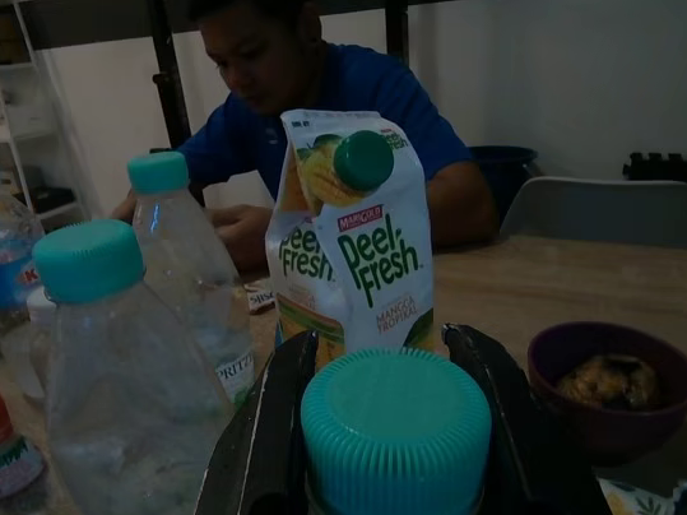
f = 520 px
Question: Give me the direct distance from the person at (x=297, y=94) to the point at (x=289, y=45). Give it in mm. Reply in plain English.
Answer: A straight line from the person at (x=297, y=94) to the point at (x=289, y=45) would be 77 mm long.

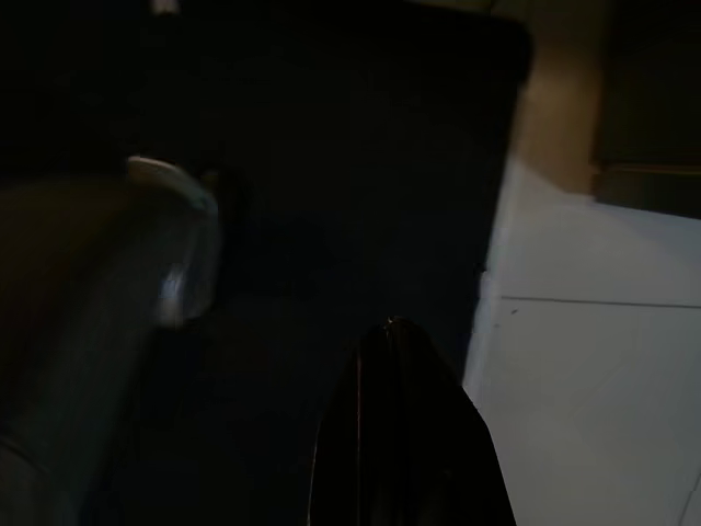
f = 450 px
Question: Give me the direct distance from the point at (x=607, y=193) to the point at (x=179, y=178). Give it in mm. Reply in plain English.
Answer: A straight line from the point at (x=607, y=193) to the point at (x=179, y=178) would be 610 mm long.

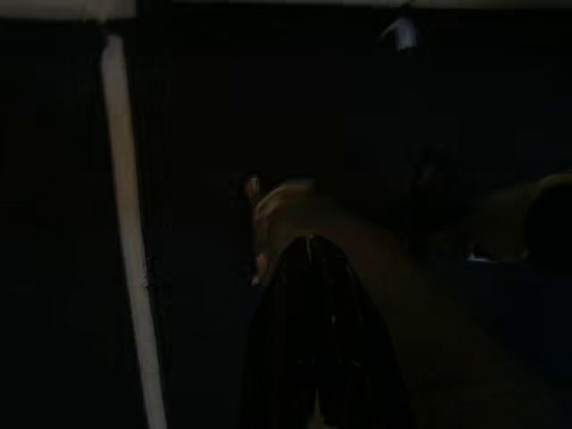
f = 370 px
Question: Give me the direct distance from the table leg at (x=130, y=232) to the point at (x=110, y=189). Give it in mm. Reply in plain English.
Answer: A straight line from the table leg at (x=130, y=232) to the point at (x=110, y=189) would be 74 mm long.

